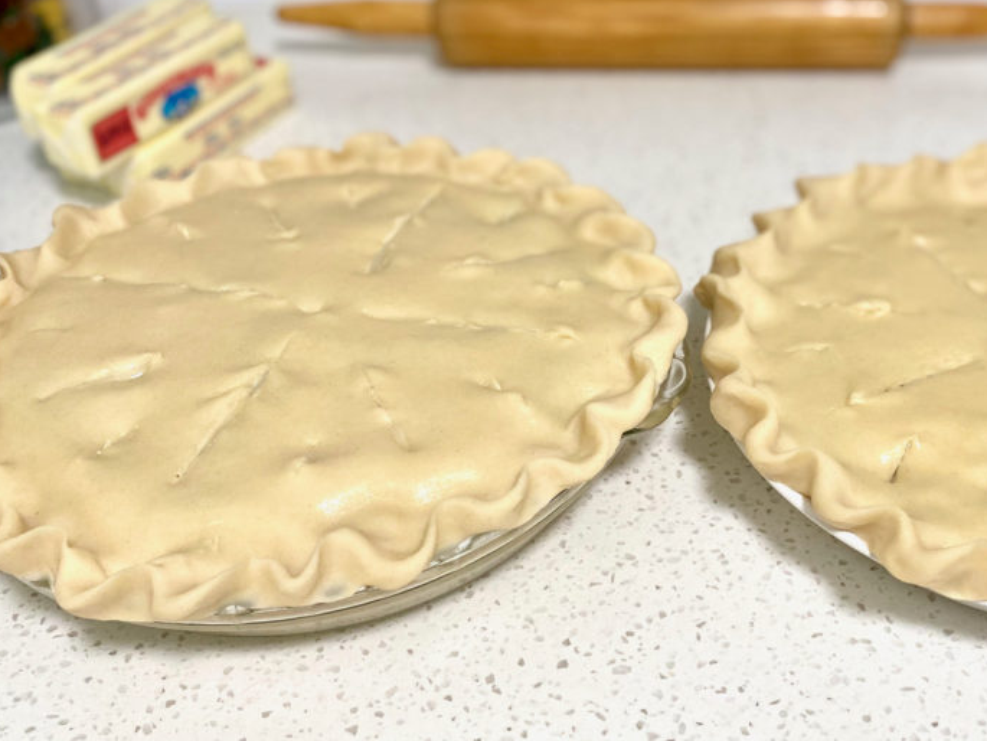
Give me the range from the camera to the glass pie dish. 512mm
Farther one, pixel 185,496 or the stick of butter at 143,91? the stick of butter at 143,91
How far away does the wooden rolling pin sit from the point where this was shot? 832mm
